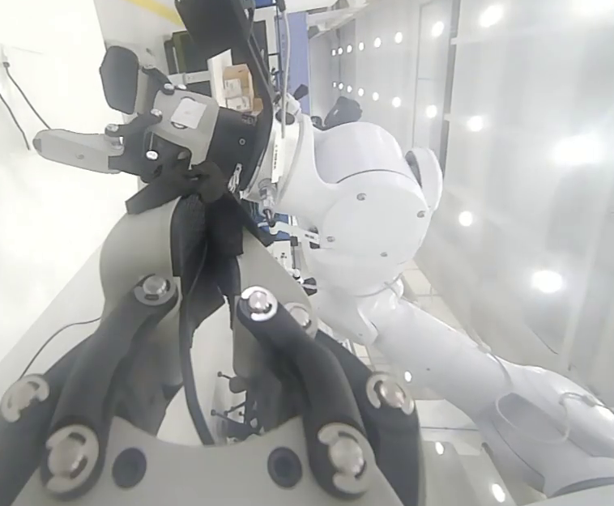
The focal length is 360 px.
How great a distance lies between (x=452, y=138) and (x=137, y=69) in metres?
6.04

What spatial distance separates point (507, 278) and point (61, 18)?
227.81 inches

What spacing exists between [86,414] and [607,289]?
5358 millimetres

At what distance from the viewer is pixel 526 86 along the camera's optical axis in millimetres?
4699

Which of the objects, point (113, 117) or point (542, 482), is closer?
point (113, 117)

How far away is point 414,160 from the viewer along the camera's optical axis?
300mm

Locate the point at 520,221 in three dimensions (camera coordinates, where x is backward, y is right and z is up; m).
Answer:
(-5.133, 2.432, 0.445)

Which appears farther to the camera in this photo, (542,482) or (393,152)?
(542,482)

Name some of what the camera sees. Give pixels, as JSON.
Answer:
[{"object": "black zip tie", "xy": [185, 343]}]

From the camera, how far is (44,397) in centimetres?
6.5

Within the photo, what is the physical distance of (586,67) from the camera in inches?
165.32

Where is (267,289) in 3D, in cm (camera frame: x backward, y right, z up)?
(-10.0, -1.2, -0.9)

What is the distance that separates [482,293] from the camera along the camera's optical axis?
5838 mm

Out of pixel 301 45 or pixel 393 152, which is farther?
pixel 301 45

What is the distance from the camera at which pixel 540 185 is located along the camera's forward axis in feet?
15.87

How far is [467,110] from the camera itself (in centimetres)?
539.2

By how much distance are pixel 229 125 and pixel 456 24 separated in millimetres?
6369

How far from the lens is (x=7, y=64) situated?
26.9cm
